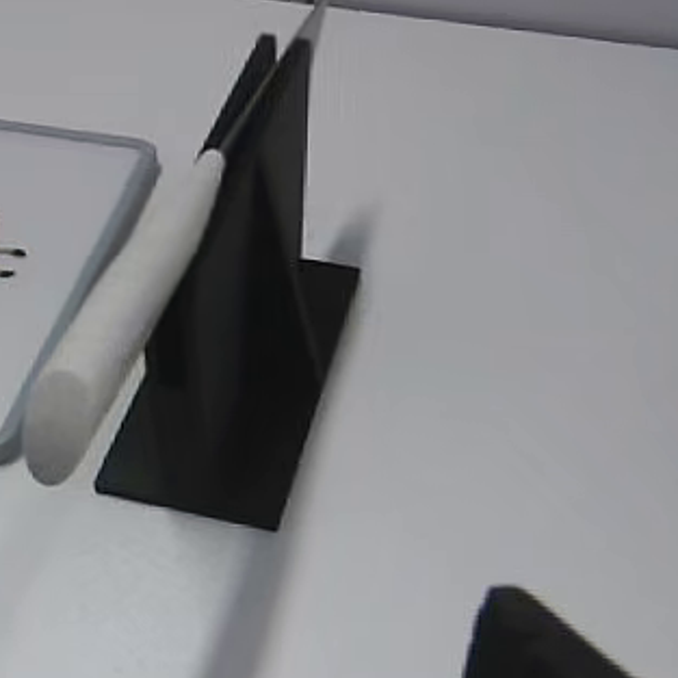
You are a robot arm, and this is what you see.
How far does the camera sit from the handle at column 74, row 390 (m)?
0.269 m.

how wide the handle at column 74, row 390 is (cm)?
1.9 cm.

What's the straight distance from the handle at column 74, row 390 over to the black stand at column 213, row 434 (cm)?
14.2 cm.

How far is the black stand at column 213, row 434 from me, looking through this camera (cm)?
40.6 cm.

